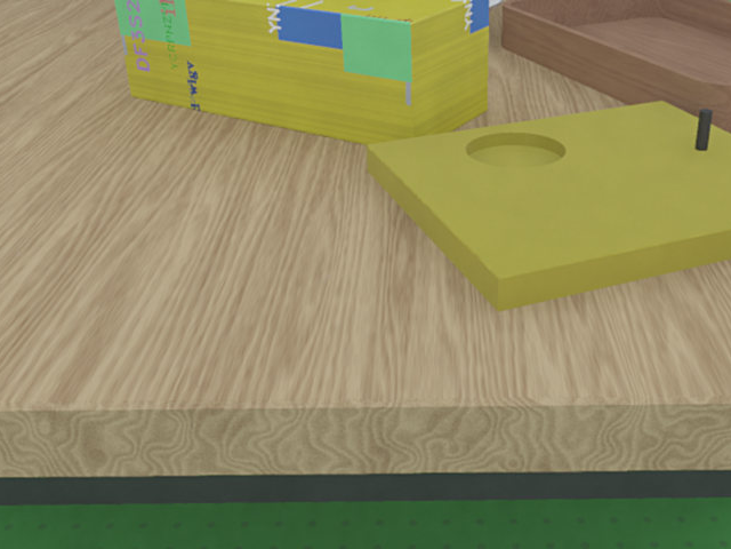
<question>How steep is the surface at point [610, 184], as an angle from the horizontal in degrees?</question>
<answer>0 degrees</answer>
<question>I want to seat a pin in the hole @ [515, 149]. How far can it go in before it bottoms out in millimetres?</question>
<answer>7 millimetres</answer>
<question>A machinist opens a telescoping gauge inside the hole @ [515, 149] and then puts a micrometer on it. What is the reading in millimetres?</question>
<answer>48 millimetres</answer>
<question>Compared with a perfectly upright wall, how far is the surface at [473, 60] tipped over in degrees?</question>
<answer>0 degrees</answer>
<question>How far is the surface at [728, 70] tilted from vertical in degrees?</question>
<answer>90 degrees</answer>
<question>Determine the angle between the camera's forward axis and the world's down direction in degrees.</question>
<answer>62 degrees</answer>
